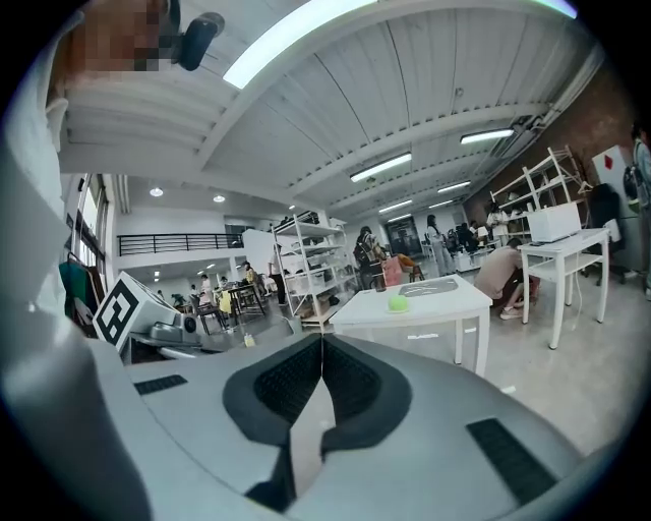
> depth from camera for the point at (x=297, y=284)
approx. 2.73 meters
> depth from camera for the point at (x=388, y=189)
approx. 4.16 meters
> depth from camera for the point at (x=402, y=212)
approx. 5.25 meters
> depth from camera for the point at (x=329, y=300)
approx. 3.16 meters
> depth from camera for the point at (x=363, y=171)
approx. 2.62 meters
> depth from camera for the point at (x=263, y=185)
approx. 2.79 meters
